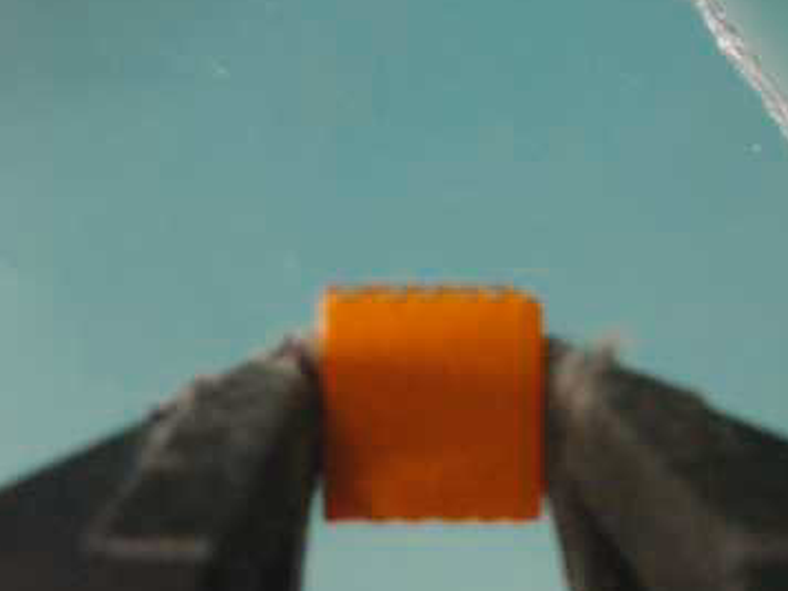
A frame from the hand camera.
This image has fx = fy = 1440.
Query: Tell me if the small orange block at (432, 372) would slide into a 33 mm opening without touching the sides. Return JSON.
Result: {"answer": true}
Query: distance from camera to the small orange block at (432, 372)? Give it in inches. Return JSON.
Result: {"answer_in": 5.4}
